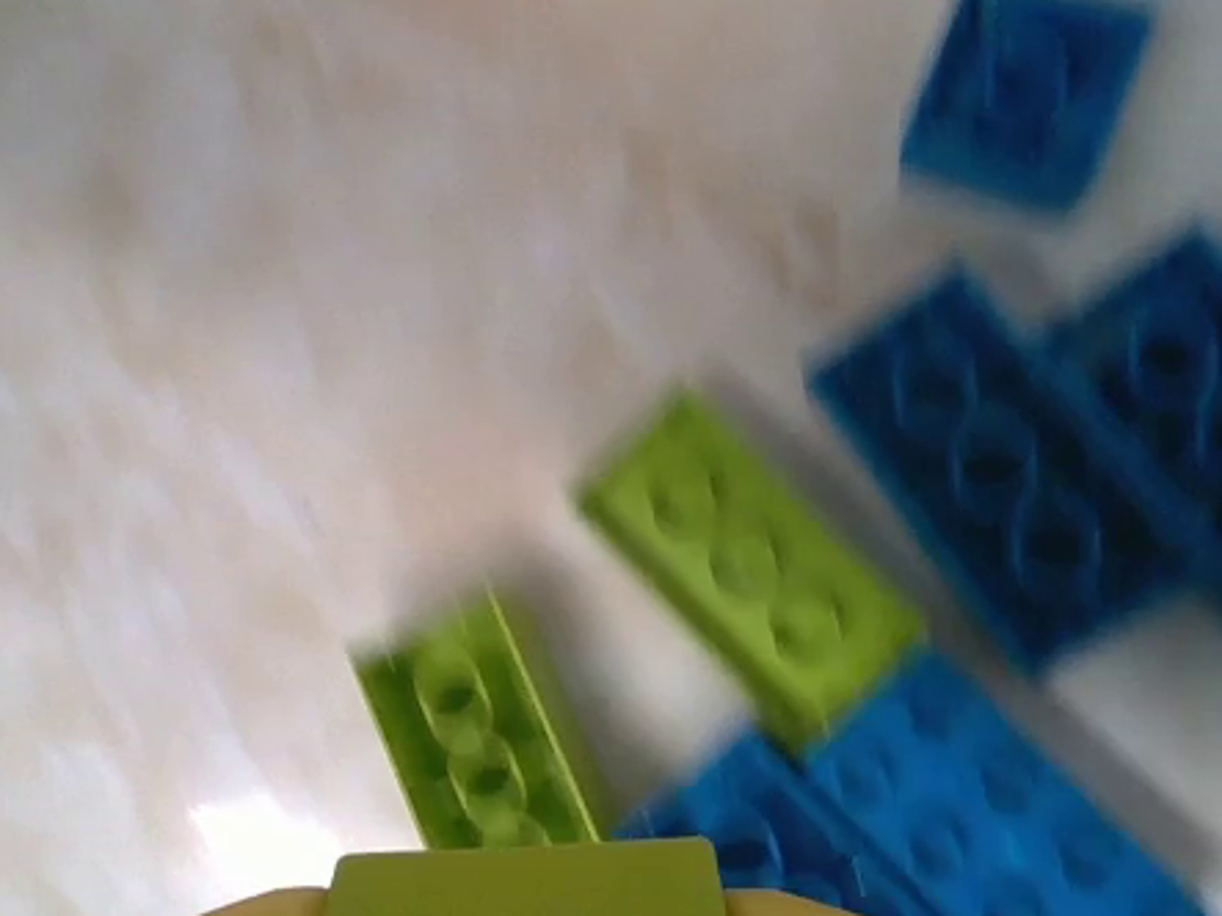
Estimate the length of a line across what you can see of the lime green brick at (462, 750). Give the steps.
Real size ≈ 3.3 cm
Edges: (402, 778), (563, 706)
Size in pixels = √((563 − 402)² + (778 − 706)²) = 176 px
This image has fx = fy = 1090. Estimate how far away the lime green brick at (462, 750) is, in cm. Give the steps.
Distance from the camera = focal length × real size / size in pixels = 1090 × 3.3 / 176 = 20.4 cm
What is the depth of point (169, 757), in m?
0.239
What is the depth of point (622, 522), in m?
0.207
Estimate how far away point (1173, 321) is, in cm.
17.3
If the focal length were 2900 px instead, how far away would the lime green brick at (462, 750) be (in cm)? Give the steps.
Distance from the camera = focal length × real size / size in pixels = 2900 × 3.3 / 176 = 54.4 cm
